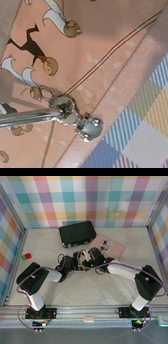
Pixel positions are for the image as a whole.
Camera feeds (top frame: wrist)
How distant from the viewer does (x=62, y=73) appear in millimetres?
208

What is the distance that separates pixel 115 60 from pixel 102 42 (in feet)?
0.04

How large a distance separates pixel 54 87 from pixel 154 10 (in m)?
0.09

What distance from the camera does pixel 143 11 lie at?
165mm

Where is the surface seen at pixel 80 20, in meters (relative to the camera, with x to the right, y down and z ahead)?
(-0.001, -0.035, 0.184)

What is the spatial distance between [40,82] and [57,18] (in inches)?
1.88

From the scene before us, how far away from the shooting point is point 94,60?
0.19 metres

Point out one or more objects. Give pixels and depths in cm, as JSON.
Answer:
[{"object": "pink box", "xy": [99, 3], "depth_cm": 17.4}]

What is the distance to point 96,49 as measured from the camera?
0.618 feet

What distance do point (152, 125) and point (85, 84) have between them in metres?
0.58

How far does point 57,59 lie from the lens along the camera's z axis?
20.5 centimetres

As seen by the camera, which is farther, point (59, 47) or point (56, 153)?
point (56, 153)

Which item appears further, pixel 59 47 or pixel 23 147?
pixel 23 147

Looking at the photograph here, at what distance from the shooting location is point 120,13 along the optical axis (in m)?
0.17

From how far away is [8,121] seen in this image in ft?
0.67

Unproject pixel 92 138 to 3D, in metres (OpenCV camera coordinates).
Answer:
(0.006, 0.034, 0.221)

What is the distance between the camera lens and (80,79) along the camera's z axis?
20.3 cm
